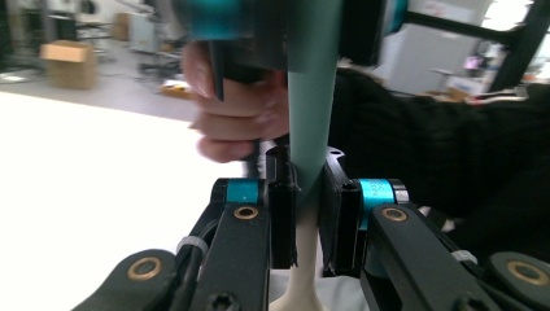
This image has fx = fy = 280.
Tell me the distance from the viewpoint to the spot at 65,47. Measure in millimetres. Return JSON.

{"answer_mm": 2368}

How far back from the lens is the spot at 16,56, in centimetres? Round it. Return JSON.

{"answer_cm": 285}

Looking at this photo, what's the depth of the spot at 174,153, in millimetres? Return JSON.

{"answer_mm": 462}

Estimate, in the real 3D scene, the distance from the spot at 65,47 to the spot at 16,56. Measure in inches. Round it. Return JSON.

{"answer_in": 39}

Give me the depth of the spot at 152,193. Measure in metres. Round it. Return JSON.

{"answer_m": 0.35}

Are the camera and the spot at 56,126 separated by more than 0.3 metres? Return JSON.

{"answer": true}

